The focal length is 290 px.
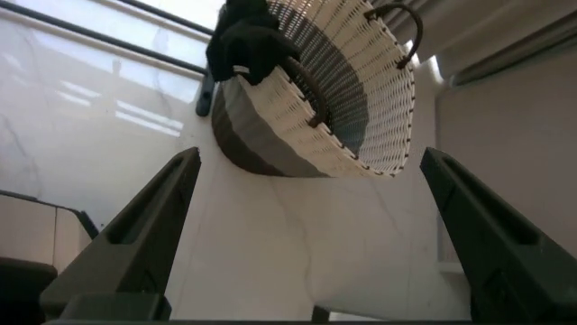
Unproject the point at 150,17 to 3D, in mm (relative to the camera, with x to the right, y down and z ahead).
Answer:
(-383, -405, 804)

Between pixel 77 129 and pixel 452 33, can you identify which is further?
pixel 452 33

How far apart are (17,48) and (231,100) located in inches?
20.44

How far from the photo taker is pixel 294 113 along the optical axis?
525 millimetres

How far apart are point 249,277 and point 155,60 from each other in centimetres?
66.0

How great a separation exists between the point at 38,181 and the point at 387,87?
2.730 feet

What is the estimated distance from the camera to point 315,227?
3.073 feet

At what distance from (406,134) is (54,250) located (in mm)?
685

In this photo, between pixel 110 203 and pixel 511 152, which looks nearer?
pixel 110 203

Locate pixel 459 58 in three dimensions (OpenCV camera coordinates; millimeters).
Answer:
(732, -444, 1225)

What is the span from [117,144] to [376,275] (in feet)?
2.94

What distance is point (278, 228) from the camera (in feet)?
2.89

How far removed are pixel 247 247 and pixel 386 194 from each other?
565mm

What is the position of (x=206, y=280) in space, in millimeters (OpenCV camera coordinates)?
(-215, 311, 766)

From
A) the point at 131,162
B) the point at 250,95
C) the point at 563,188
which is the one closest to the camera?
the point at 250,95

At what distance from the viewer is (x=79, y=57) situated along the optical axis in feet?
2.37

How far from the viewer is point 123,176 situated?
0.72m

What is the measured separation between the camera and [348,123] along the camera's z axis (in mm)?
787

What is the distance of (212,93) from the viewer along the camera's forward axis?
2.743ft

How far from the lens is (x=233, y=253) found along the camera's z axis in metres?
0.81

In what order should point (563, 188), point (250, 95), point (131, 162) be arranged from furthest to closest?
point (563, 188)
point (131, 162)
point (250, 95)

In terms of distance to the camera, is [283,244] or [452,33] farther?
[452,33]

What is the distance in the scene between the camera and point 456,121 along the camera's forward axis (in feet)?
4.14
